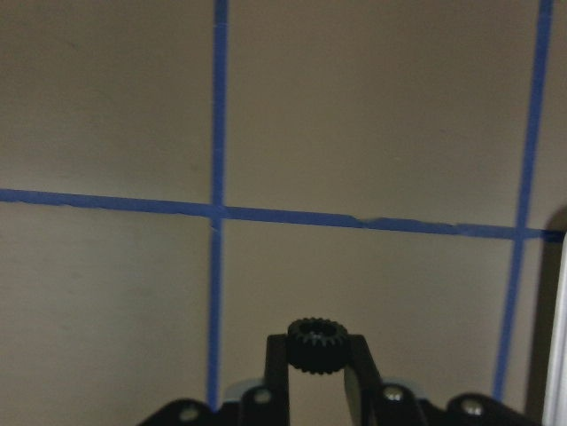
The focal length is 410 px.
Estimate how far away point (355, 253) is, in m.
0.33
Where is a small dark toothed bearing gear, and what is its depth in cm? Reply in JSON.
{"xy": [317, 345], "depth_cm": 14.2}
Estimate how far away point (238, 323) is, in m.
0.34
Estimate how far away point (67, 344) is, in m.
0.34
